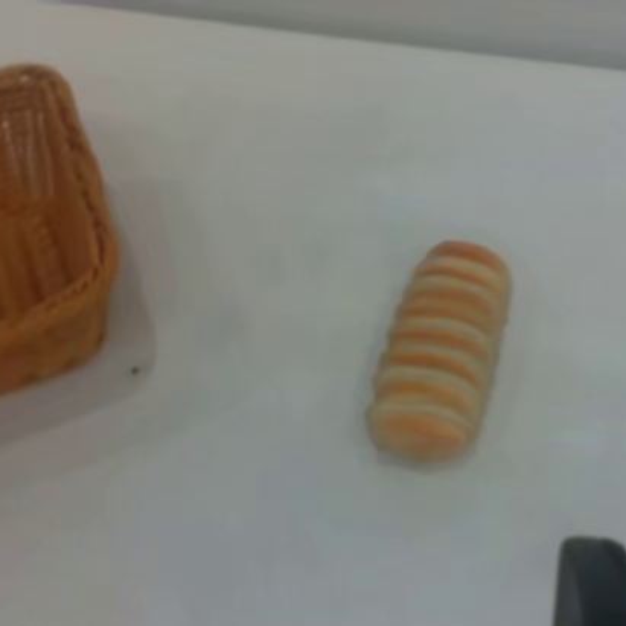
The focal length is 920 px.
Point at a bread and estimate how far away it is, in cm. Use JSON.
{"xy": [433, 381], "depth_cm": 50.0}
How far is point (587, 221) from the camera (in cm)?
61.9
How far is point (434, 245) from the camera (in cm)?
56.8
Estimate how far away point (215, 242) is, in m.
0.613
